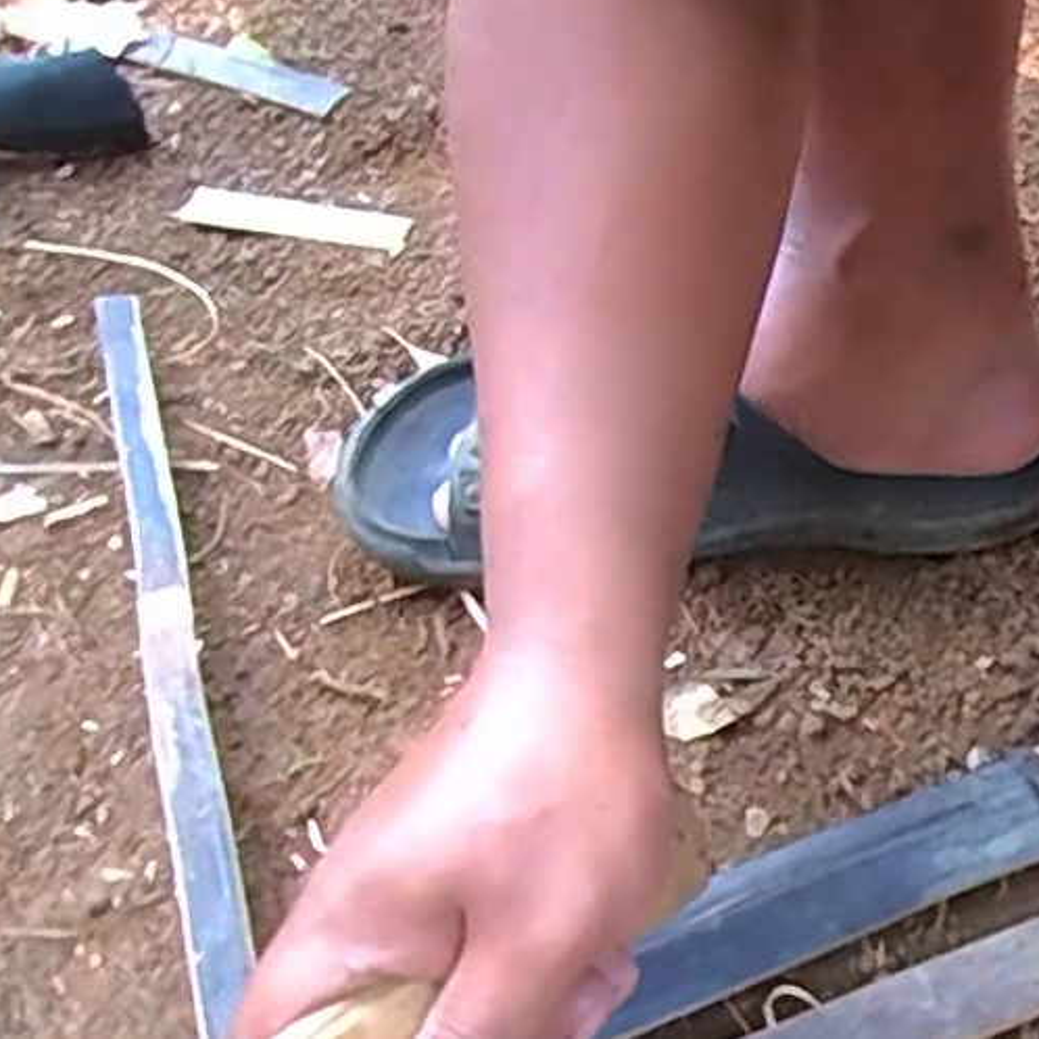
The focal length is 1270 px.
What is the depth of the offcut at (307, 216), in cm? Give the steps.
Edges: (184, 203), (408, 236)
Actual size: about 11.8 cm
Size in the image = sqrt((408 - 184)^2 + (236 - 203)^2) = 226 px
Depth = focal length * actual size / size in the image = 1270 * 11.8 / 226 = 66.3 cm
